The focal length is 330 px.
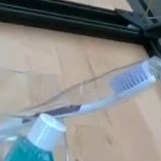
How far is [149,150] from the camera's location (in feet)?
1.223

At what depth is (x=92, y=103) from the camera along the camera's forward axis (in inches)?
9.37

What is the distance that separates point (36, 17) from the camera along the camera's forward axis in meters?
0.522

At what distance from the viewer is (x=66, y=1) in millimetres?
571

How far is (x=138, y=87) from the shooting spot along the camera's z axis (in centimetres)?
21.1

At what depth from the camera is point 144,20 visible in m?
0.593

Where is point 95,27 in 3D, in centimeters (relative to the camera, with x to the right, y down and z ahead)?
(2.8, -8.4, 54.8)

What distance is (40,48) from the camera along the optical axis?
49.1cm

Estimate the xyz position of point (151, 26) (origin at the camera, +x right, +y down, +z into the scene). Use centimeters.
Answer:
(12.5, -9.3, 56.7)

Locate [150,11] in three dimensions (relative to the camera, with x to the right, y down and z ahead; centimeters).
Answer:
(63.5, -61.3, 293.8)

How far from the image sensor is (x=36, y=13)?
523mm

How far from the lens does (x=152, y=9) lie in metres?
2.982
